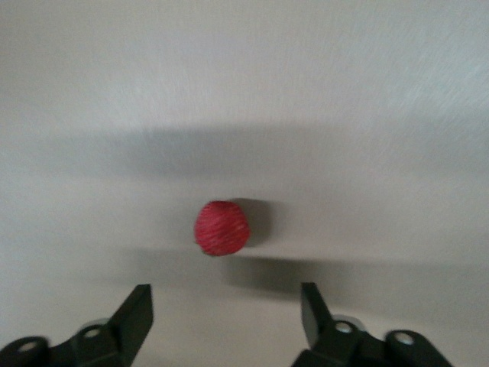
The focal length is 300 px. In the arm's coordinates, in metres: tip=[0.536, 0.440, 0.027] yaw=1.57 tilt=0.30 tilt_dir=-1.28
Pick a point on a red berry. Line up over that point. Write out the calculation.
Red berry: pixel (221, 229)
Where the gripper would land: (240, 271)
Offset right in the picture ≈ -0.002 m
Offset up in the picture ≈ 0.036 m
Picture right, in the arm's axes = (cos(yaw), sin(yaw)) = (cos(1.57), sin(1.57)) = (0.001, 1.000)
Picture up, in the arm's axes = (-sin(yaw), cos(yaw)) = (-1.000, 0.001)
Move = offset right × picture right + offset up × picture up = -0.002 × (0.001, 1.000) + 0.036 × (-1.000, 0.001) = (-0.036, -0.002) m
Target = tip + move = (0.536, 0.440) + (-0.036, -0.002) = (0.500, 0.438) m
Length of the move = √((-0.036)² + (-0.002)²) = 0.036 m
Lined up before moving (within 0.02 m)? 0.036 ≥ 0.02, so no
